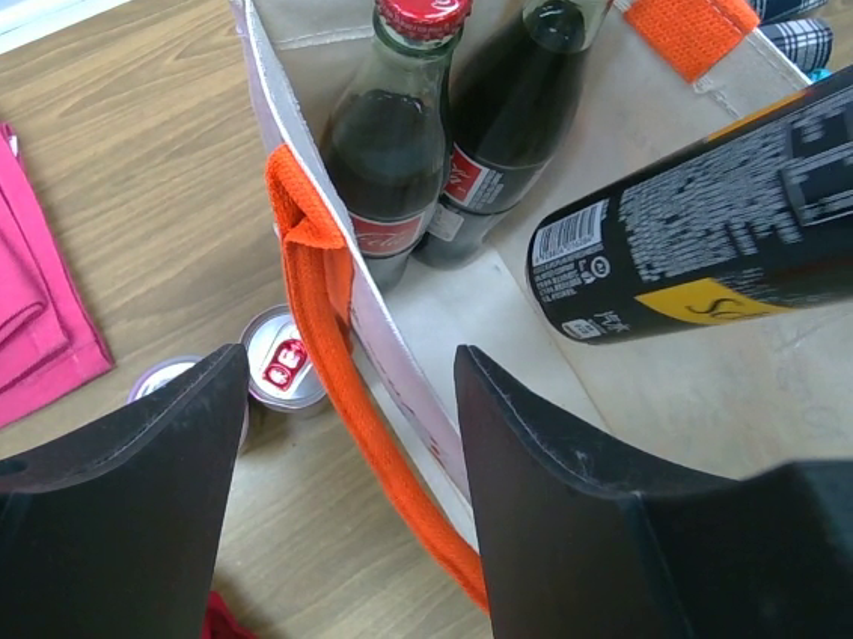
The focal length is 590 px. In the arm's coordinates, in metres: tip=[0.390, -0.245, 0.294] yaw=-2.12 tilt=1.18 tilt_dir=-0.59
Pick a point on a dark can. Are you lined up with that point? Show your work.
Dark can: pixel (730, 231)
Going straight down, the gripper lands at: (329, 427)
Error right in the picture ≈ 0.098 m
Error up in the picture ≈ 0.032 m
Picture right, in the arm's axes = (cos(yaw), sin(yaw)) = (cos(-2.12), sin(-2.12)) = (-0.522, -0.853)
Picture up, in the arm's axes = (-sin(yaw), cos(yaw)) = (0.853, -0.522)
Move = error right × picture right + error up × picture up = 0.098 × (-0.522, -0.853) + 0.032 × (0.853, -0.522) = (-0.024, -0.100) m
Goal = tip + move = (0.390, -0.245) + (-0.024, -0.100) = (0.366, -0.345) m
Distance to move = √((-0.024)² + (-0.100)²) = 0.103 m
Lined up (within 0.02 m)? 0.103 ≥ 0.02, so no
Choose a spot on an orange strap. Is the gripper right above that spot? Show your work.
Orange strap: pixel (318, 270)
Going straight down, the gripper lands at: (329, 427)
Error right in the picture ≈ -0.008 m
Error up in the picture ≈ 0.038 m
Picture right, in the arm's axes = (cos(yaw), sin(yaw)) = (cos(-2.12), sin(-2.12)) = (-0.522, -0.853)
Picture up, in the arm's axes = (-sin(yaw), cos(yaw)) = (0.853, -0.522)
Move = error right × picture right + error up × picture up = -0.008 × (-0.522, -0.853) + 0.038 × (0.853, -0.522) = (0.037, -0.013) m
Goal = tip + move = (0.390, -0.245) + (0.037, -0.013) = (0.427, -0.258) m
Distance to move = √(0.037² + (-0.013)²) = 0.039 m
Lined up (within 0.02 m)? 0.039 ≥ 0.02, so no
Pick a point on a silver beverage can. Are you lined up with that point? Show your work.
Silver beverage can: pixel (285, 383)
Going straight down, the gripper lands at: (329, 427)
Error right in the picture ≈ -0.024 m
Error up in the picture ≈ 0.012 m
Picture right, in the arm's axes = (cos(yaw), sin(yaw)) = (cos(-2.12), sin(-2.12)) = (-0.522, -0.853)
Picture up, in the arm's axes = (-sin(yaw), cos(yaw)) = (0.853, -0.522)
Move = error right × picture right + error up × picture up = -0.024 × (-0.522, -0.853) + 0.012 × (0.853, -0.522) = (0.023, 0.014) m
Goal = tip + move = (0.390, -0.245) + (0.023, 0.014) = (0.413, -0.231) m
Distance to move = √(0.023² + 0.014²) = 0.027 m
Lined up (within 0.02 m)? 0.027 ≥ 0.02, so no
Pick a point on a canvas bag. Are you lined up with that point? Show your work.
Canvas bag: pixel (740, 398)
Going straight down, the gripper lands at: (329, 427)
Error right in the picture ≈ 0.205 m
Error up in the picture ≈ 0.006 m
Picture right, in the arm's axes = (cos(yaw), sin(yaw)) = (cos(-2.12), sin(-2.12)) = (-0.522, -0.853)
Picture up, in the arm's axes = (-sin(yaw), cos(yaw)) = (0.853, -0.522)
Move = error right × picture right + error up × picture up = 0.205 × (-0.522, -0.853) + 0.006 × (0.853, -0.522) = (-0.102, -0.178) m
Goal = tip + move = (0.390, -0.245) + (-0.102, -0.178) = (0.288, -0.423) m
Distance to move = √((-0.102)² + (-0.178)²) = 0.205 m
Lined up (within 0.02 m)? 0.205 ≥ 0.02, so no
